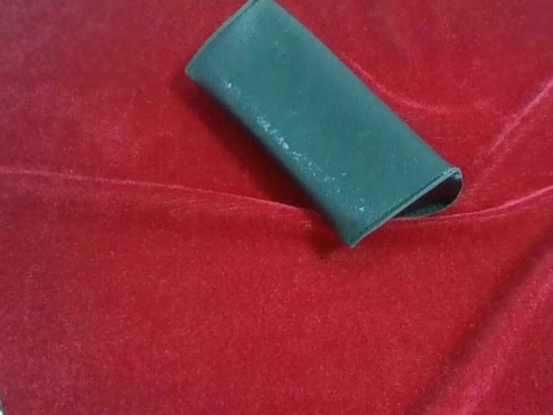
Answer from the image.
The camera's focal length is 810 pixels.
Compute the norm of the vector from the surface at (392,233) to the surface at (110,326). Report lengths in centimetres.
15.5 cm

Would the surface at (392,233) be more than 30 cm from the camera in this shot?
yes

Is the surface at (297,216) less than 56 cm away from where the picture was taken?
yes

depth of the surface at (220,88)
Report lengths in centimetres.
46.5 cm

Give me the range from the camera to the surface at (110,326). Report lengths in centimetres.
40.8 cm

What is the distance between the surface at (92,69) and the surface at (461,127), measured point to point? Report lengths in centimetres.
23.1 cm

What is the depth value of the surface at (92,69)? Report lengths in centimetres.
51.8 cm

